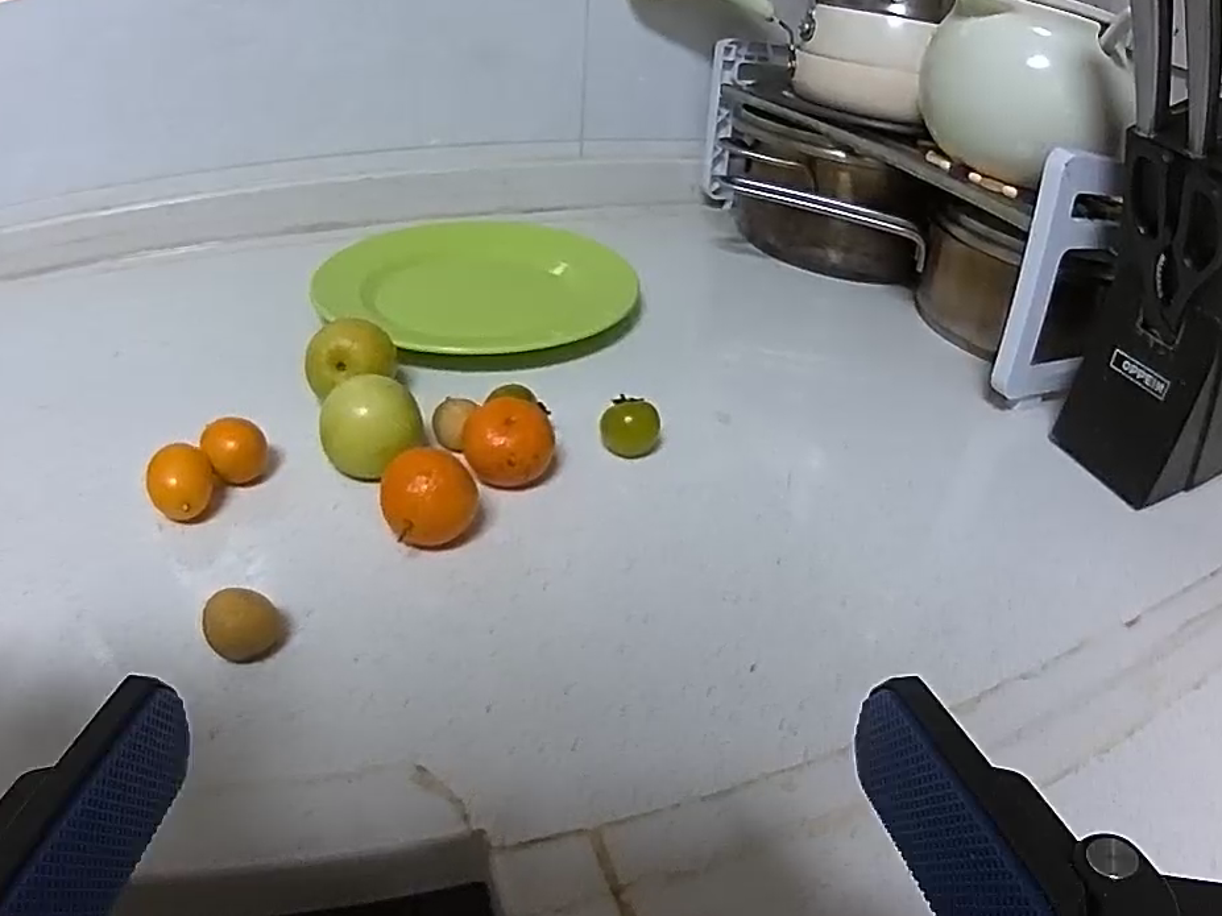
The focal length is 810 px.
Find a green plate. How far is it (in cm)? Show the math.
Position in the image: (434, 285)
Edge pixels: (310, 287), (637, 287)
Size in pixels = 637 − 310 = 327 px
Physical size ≈ 22.2 cm
Depth = focal length × physical size / size in pixels = 810 × 22.2 / 327 = 55.0 cm
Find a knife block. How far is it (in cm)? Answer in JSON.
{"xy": [1159, 415], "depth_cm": 35.1}
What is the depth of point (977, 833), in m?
0.07
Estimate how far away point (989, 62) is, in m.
0.40
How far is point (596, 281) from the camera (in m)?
0.56
